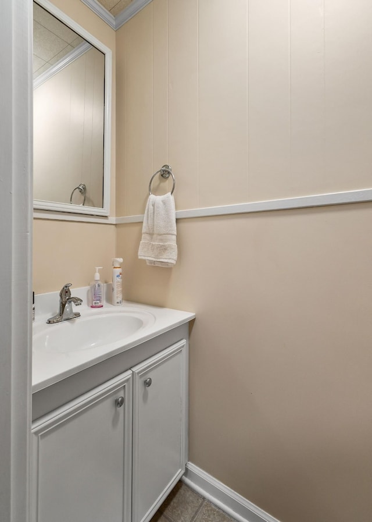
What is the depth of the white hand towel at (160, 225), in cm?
110.3
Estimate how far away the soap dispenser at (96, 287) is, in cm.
120.8
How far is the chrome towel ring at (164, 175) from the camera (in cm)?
117.0
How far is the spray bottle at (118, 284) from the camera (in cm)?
122.9
